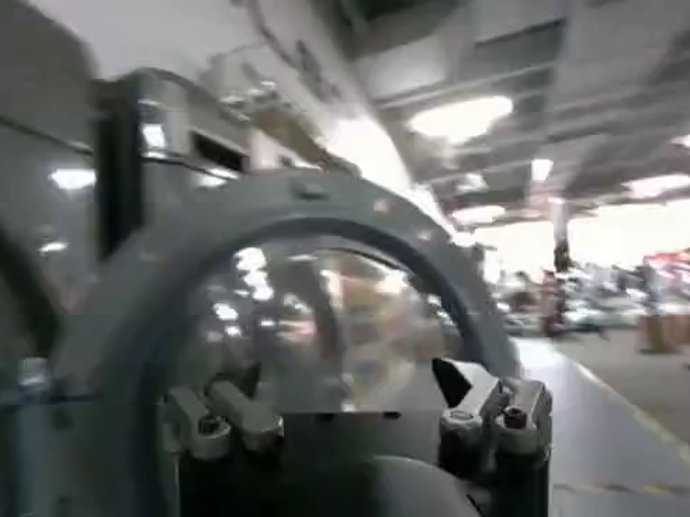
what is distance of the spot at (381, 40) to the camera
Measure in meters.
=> 4.67 m
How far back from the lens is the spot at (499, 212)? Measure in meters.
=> 7.75 m
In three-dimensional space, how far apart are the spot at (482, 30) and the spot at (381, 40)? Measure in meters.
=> 1.01 m
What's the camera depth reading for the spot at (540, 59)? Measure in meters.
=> 5.05 m
